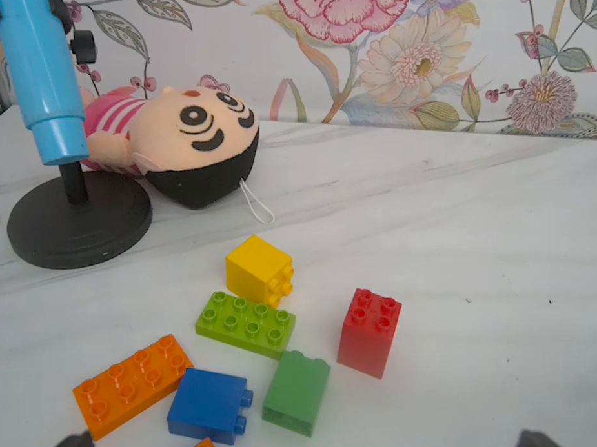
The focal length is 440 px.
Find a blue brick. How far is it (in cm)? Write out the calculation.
Location: (211, 399)
Endpoints: (174, 398), (239, 412)
Apparent size = sqrt((239 - 174)^2 + (412 - 398)^2) = 66 px
Actual size ≈ 3.8 cm
Depth = focal length * actual size / apparent size = 440 * 3.8 / 66 = 25.3 cm
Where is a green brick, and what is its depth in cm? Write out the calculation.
Location: (237, 322)
Endpoints: (203, 310), (289, 337)
Apparent size = sqrt((289 - 203)^2 + (337 - 310)^2) = 90 px
Actual size ≈ 6.3 cm
Depth = focal length * actual size / apparent size = 440 * 6.3 / 90 = 30.8 cm
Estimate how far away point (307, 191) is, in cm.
44.3
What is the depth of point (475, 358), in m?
0.303
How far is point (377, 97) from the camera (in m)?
0.579
